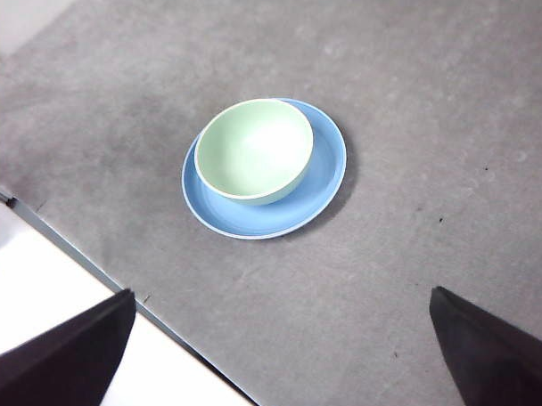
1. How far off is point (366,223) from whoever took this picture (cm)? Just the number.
43.7
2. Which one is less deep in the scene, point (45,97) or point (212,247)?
point (212,247)
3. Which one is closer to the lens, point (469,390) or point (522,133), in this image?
point (469,390)
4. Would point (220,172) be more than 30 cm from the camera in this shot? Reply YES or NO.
YES.
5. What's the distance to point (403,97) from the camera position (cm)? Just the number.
50.9
